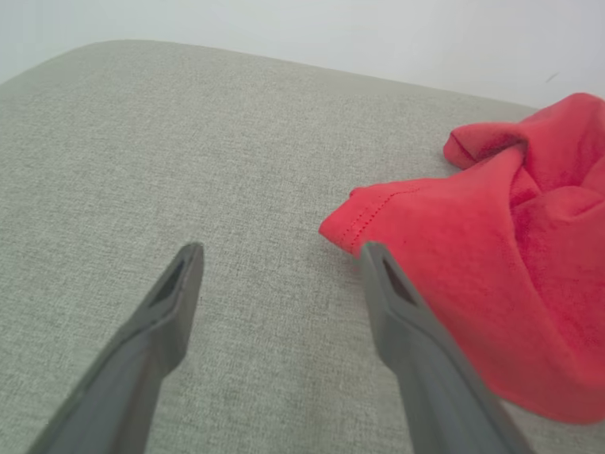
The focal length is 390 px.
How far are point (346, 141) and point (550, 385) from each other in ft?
0.610

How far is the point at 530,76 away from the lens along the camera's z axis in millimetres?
557

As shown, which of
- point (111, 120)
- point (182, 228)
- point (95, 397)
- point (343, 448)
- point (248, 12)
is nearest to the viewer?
point (95, 397)

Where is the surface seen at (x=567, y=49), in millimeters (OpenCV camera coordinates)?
(353, -237, 531)

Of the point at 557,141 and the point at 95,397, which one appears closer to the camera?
the point at 95,397

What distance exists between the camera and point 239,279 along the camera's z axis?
0.179 meters

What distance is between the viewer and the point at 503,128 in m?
0.215

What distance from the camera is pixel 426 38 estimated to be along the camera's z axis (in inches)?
21.31

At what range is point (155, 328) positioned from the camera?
0.077 metres

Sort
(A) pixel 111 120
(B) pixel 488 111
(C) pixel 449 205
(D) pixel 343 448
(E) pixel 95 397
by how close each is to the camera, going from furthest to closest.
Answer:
(B) pixel 488 111
(A) pixel 111 120
(C) pixel 449 205
(D) pixel 343 448
(E) pixel 95 397

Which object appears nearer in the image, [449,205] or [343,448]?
[343,448]

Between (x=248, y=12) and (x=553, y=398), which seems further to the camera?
(x=248, y=12)

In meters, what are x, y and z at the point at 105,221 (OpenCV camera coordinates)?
(-0.103, -0.003, 0.194)

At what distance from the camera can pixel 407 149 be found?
0.277 m

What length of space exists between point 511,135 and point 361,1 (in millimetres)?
403

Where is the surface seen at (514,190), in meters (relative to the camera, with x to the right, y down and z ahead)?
(0.096, -0.016, 0.181)

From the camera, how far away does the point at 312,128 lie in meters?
0.281

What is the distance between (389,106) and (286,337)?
0.790ft

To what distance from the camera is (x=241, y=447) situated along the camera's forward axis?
135 millimetres

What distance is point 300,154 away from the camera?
0.255 meters

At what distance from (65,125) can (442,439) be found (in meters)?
0.292

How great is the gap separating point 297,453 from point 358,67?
1.778ft

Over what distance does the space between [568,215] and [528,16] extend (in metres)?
0.484
